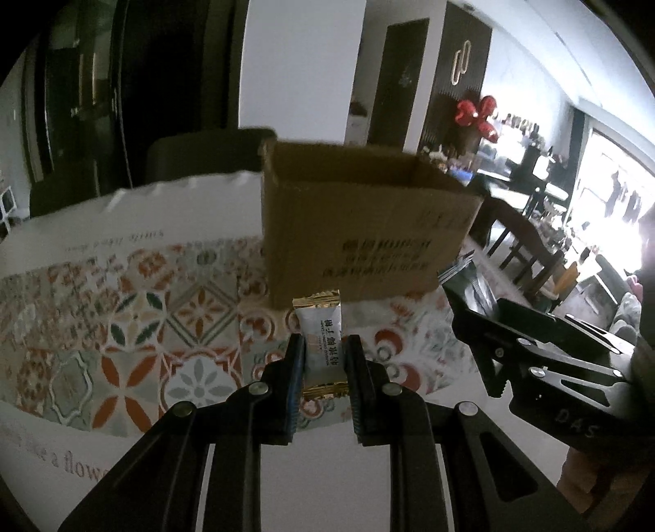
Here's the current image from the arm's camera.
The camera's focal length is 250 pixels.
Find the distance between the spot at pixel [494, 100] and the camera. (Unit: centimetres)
172.1 centimetres

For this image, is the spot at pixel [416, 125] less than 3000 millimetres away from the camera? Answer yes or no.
Yes

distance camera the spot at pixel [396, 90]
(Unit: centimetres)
233.3 centimetres

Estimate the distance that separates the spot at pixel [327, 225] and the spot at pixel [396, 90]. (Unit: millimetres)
3194 millimetres

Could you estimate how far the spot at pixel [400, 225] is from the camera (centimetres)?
23.0 centimetres

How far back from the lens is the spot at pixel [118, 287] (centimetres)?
26.6 centimetres

